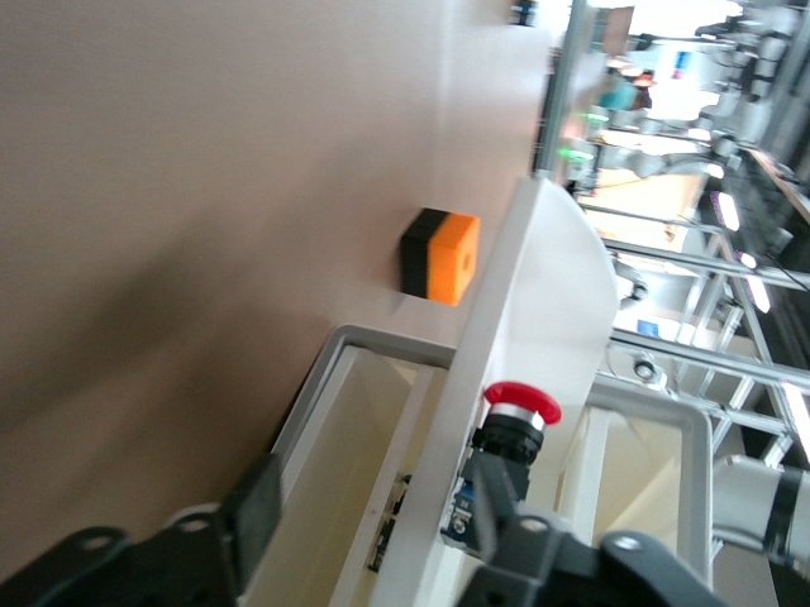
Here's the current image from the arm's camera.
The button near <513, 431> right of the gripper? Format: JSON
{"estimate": true}
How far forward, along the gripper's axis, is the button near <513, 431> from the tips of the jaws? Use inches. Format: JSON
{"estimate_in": 1.7}
